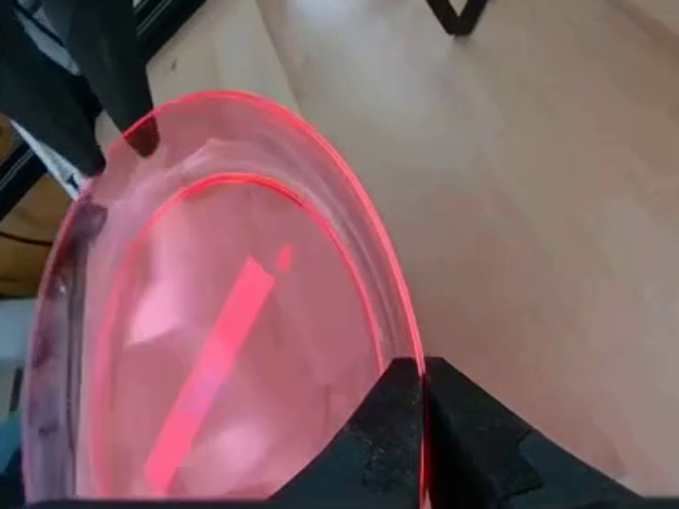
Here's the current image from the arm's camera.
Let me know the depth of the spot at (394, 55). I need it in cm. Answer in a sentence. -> As far as I can tell, the spot at (394, 55) is 29.1 cm from the camera.
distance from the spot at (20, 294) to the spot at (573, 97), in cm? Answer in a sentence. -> The spot at (20, 294) and the spot at (573, 97) sit about 86.7 cm from each other.
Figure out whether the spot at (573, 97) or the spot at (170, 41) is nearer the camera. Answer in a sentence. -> Between the spot at (170, 41) and the spot at (573, 97), the one closer to the camera is the spot at (573, 97).
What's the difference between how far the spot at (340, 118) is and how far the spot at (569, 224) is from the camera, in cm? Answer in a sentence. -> The range offset of the spot at (340, 118) beyond the spot at (569, 224) is 11.3 cm.
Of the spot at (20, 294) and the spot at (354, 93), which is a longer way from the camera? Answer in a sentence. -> Depth comparison of the spot at (20, 294) and the spot at (354, 93): the farther is the spot at (20, 294).
